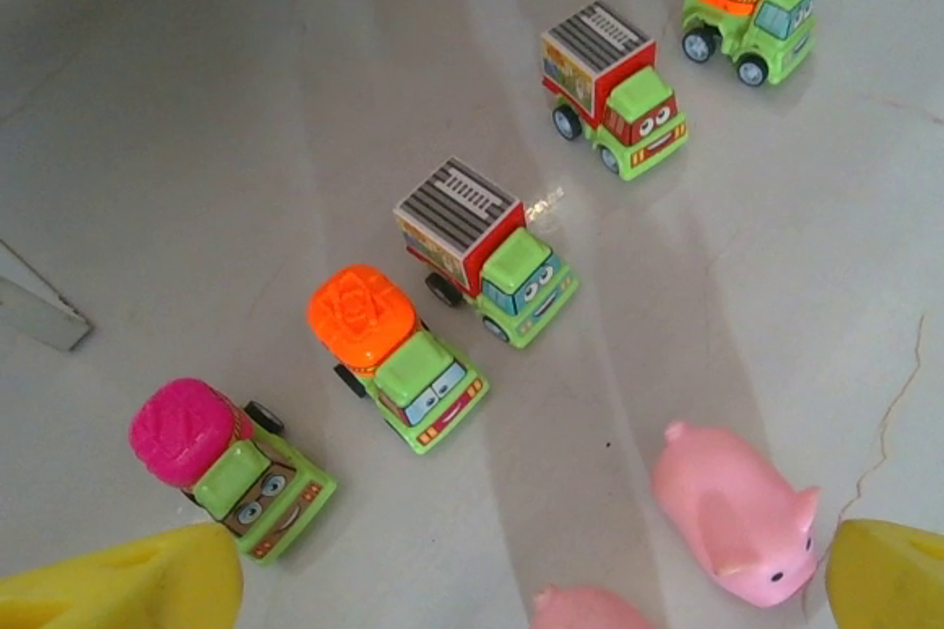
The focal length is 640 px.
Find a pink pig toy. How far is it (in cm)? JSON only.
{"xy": [741, 520], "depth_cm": 15.1}
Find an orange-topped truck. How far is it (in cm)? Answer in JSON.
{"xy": [744, 8], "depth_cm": 22.1}
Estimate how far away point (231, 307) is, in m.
0.221
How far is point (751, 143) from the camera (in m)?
0.227
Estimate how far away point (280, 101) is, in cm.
26.1
